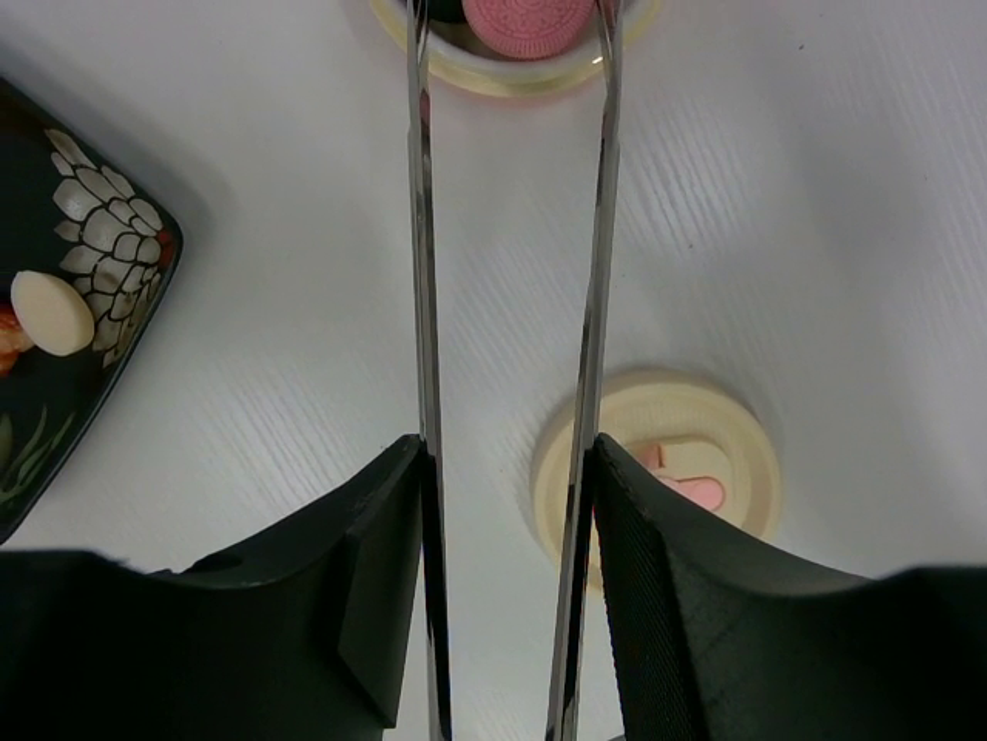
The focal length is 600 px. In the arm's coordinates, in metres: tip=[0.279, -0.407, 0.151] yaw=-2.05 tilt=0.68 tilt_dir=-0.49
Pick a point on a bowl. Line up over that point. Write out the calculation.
Bowl: pixel (460, 60)
Going straight down, the gripper lands at: (504, 357)
Error right in the image ≈ -0.015 m
Error up in the image ≈ 0.111 m
Image right, in the arm's axes = (cos(yaw), sin(yaw)) = (cos(-2.05), sin(-2.05)) = (-0.461, -0.887)
Image up, in the arm's axes = (-sin(yaw), cos(yaw)) = (0.887, -0.461)
Move = error right × image right + error up × image up = -0.015 × (-0.461, -0.887) + 0.111 × (0.887, -0.461) = (0.105, -0.038) m
Target = tip + move = (0.279, -0.407) + (0.105, -0.038) = (0.384, -0.445) m
Length of the move = √(0.105² + (-0.038)²) = 0.112 m
Lined up already (within 0.02 m)? 0.112 ≥ 0.02, so no
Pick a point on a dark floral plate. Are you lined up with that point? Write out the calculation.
Dark floral plate: pixel (80, 224)
Going straight down, the gripper lands at: (504, 357)
Error right in the image ≈ -0.182 m
Error up in the image ≈ 0.061 m
Image right, in the arm's axes = (cos(yaw), sin(yaw)) = (cos(-2.05), sin(-2.05)) = (-0.461, -0.887)
Image up, in the arm's axes = (-sin(yaw), cos(yaw)) = (0.887, -0.461)
Move = error right × image right + error up × image up = -0.182 × (-0.461, -0.887) + 0.061 × (0.887, -0.461) = (0.138, 0.133) m
Target = tip + move = (0.279, -0.407) + (0.138, 0.133) = (0.417, -0.274) m
Length of the move = √(0.138² + 0.133²) = 0.192 m
Lined up (within 0.02 m)? 0.192 ≥ 0.02, so no
